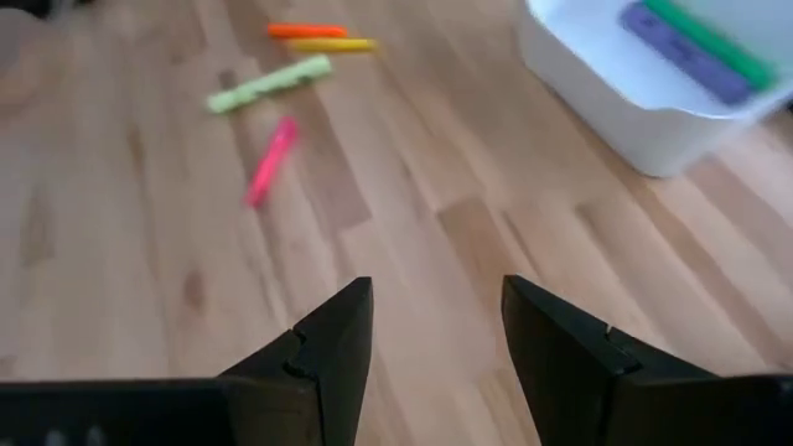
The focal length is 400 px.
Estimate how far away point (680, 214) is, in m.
0.280
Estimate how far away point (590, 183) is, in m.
0.300
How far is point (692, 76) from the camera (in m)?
0.316
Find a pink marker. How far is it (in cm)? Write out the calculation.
Position in the image: (285, 135)
Edges: (250, 205), (292, 119)
Apparent span = √((292 − 250)² + (205 − 119)²) = 96 px
True span ≈ 8.7 cm
Distance = focal length × true span ÷ apparent span = 400 × 8.7 ÷ 96 = 36.2 cm
